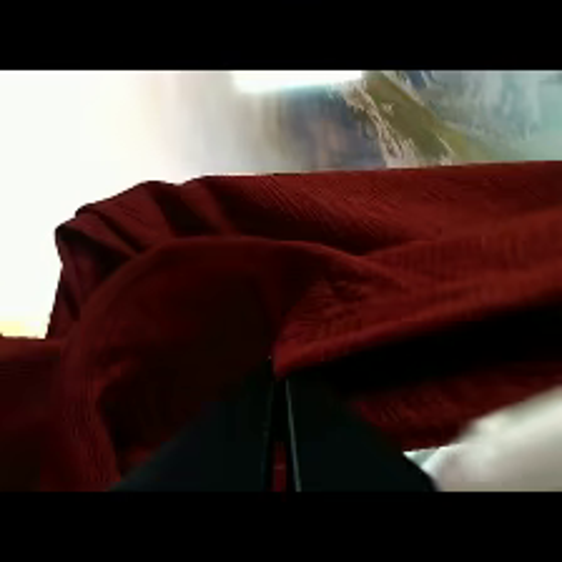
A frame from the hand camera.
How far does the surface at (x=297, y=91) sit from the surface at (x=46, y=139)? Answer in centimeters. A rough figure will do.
I get 24 cm.
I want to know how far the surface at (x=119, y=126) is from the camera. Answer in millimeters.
398 mm, roughly.
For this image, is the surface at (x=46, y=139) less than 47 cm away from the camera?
Yep
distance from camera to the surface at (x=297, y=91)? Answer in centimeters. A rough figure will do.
52 cm from the camera.
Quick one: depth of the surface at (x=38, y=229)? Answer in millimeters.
I'd estimate 354 mm.
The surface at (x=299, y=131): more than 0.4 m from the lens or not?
Yep
